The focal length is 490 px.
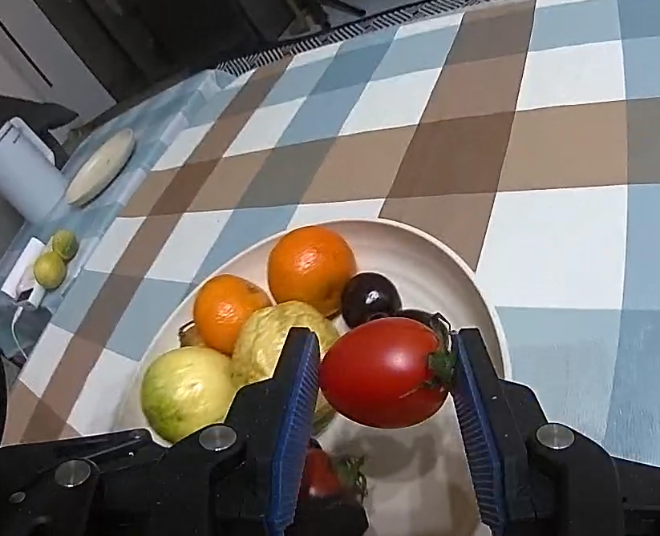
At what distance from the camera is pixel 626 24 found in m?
0.250

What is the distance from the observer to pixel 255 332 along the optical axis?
18.5cm

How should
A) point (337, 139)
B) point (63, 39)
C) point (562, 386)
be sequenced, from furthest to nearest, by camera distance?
point (63, 39), point (337, 139), point (562, 386)

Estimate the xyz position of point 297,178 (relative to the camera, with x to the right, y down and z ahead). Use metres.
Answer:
(-0.022, -0.061, 0.332)

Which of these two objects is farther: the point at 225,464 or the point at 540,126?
the point at 540,126

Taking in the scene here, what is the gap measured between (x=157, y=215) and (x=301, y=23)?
6.104 feet

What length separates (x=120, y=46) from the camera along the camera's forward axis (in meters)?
2.343

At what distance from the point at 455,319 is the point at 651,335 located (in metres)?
0.076

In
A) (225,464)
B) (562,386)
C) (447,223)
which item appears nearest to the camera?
(225,464)

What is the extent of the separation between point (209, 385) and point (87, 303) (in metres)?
0.264

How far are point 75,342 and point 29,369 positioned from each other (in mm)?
83

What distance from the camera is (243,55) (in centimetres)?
206.9

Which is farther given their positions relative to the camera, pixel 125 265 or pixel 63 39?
pixel 63 39

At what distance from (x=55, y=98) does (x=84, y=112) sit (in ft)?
0.888

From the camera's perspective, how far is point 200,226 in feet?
1.203

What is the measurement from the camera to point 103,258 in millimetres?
434

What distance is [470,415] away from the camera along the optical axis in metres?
0.094

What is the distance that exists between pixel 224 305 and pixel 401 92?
205mm

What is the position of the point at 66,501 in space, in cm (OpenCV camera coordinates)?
(-4.4, 3.9, 6.5)

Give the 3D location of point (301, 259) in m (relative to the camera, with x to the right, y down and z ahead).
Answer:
(-0.012, -0.004, 0.209)

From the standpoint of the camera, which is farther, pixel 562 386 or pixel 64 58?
pixel 64 58

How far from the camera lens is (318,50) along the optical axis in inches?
18.38

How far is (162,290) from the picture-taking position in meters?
0.339
